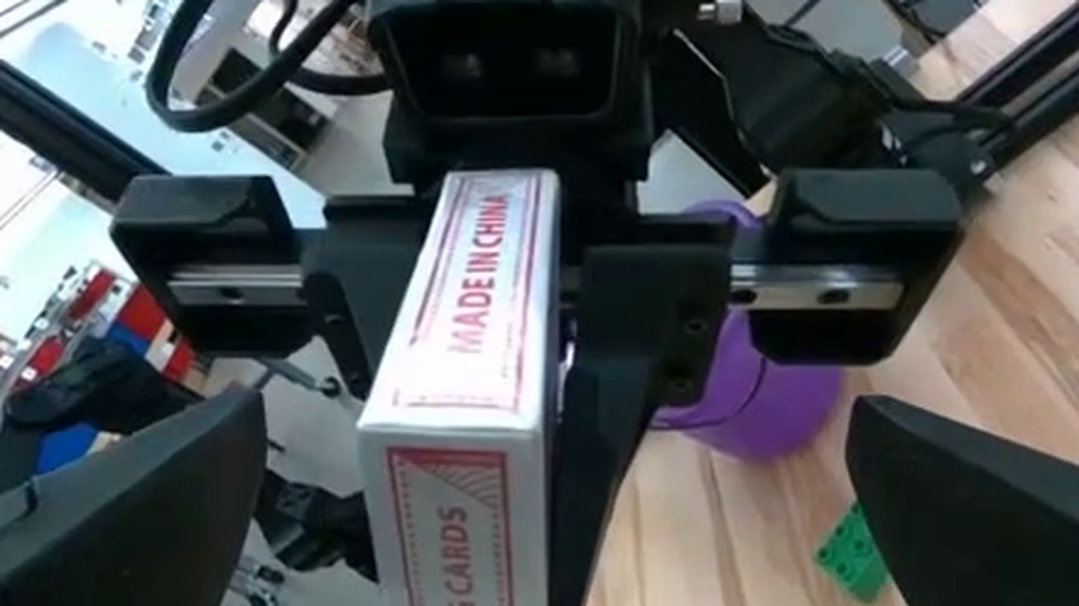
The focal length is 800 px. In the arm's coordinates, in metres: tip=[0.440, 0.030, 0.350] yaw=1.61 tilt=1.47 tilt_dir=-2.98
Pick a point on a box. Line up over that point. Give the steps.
Box: pixel (467, 383)
Going straight down, the gripper lands at: (565, 425)
Error right in the image ≈ 0.007 m (as if seen from straight overhead; perspective puts the point's pixel left of the landing spot)
Error up in the image ≈ -0.018 m (as if seen from straight overhead; perspective puts the point's pixel above the landing spot)
Image right, in the arm's axes = (cos(yaw), sin(yaw)) = (cos(1.61), sin(1.61)) = (-0.039, 0.999)
Image up, in the arm's axes = (-sin(yaw), cos(yaw)) = (-0.999, -0.039)
Move = error right × image right + error up × image up = 0.007 × (-0.039, 0.999) + (-0.018) × (-0.999, -0.039) = (0.018, 0.008) m
Goal = tip + move = (0.440, 0.030) + (0.018, 0.008) = (0.458, 0.038) m
Length of the move = √(0.018² + 0.008²) = 0.01970 m
Lined up before moving (within 0.02 m)? 0.01970 < 0.02, so yes
